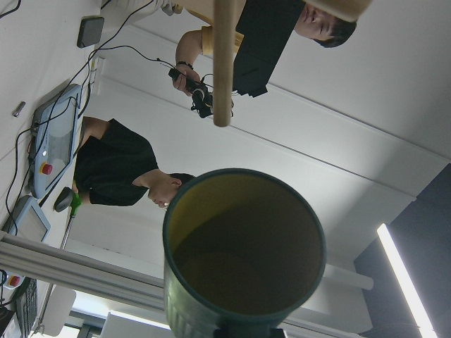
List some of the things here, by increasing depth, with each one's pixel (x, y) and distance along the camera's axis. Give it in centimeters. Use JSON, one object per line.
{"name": "wooden rod", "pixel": [223, 27], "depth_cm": 14.2}
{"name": "black panel", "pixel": [266, 26], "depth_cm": 92.0}
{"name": "black keyboard", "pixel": [26, 304], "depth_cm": 119.4}

